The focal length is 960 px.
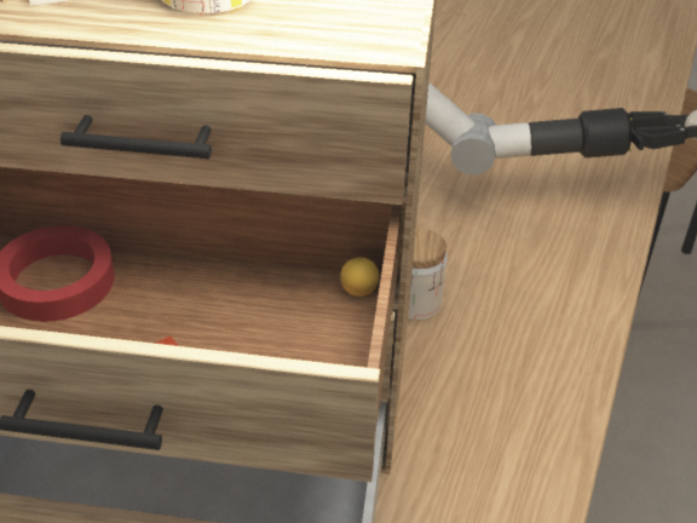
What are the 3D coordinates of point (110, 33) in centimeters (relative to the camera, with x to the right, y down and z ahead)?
(-18.4, -17.7, 73.7)

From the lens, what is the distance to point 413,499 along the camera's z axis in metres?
1.00

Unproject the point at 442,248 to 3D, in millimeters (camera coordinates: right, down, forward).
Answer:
(112, -15, 1154)

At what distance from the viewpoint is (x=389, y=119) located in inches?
28.54

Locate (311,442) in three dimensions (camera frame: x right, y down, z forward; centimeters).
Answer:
(-2.7, 13.1, 69.6)

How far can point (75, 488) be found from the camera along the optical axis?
0.99 metres

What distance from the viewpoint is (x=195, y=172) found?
78.1 centimetres

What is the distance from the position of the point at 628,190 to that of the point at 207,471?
2.509 ft

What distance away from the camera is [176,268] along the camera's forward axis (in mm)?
892

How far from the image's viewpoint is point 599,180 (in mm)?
1436

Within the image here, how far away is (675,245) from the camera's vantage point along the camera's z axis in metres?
2.68

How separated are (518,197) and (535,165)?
90 millimetres

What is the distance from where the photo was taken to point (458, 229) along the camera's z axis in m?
1.34

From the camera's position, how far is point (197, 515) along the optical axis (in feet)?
3.19

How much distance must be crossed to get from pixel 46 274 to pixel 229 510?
305mm
